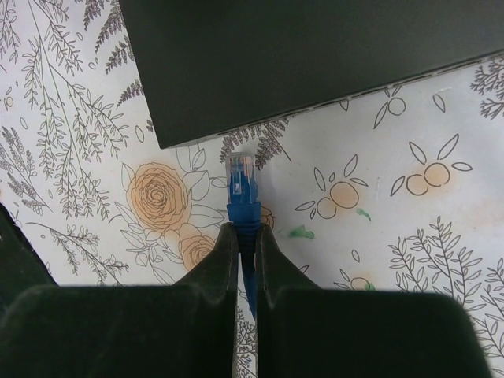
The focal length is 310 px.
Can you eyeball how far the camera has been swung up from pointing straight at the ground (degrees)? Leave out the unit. 23
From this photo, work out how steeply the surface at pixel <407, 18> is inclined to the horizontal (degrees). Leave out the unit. 7
